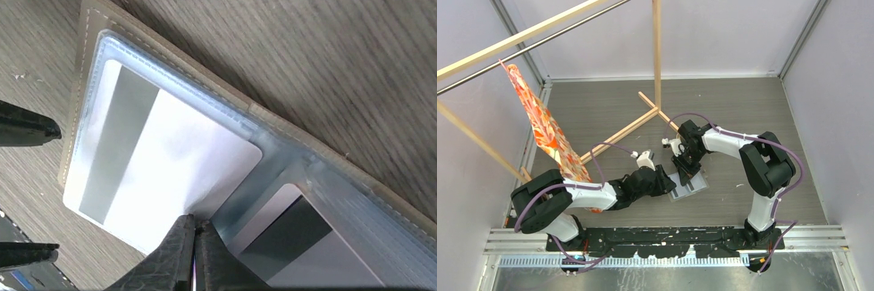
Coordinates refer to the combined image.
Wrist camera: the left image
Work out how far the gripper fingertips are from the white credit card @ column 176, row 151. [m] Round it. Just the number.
0.04
